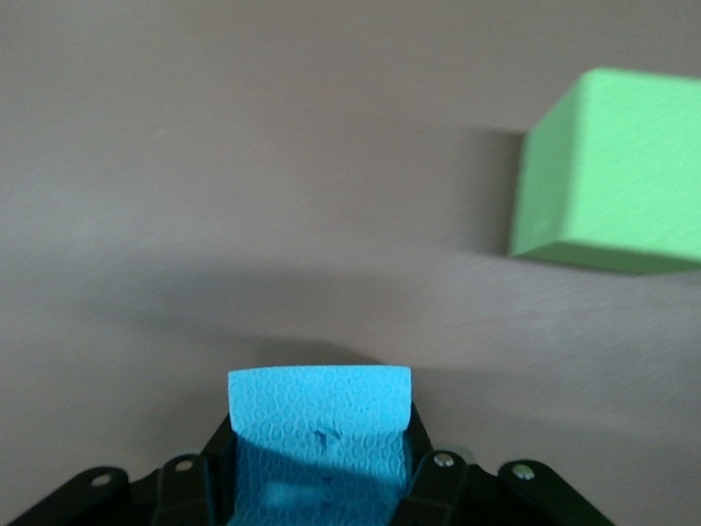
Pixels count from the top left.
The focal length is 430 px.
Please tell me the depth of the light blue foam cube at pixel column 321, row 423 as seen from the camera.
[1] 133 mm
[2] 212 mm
[1] 133 mm
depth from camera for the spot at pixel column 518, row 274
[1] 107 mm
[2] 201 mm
[2] 201 mm
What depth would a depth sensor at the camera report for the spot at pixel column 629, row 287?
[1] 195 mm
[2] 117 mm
[1] 195 mm
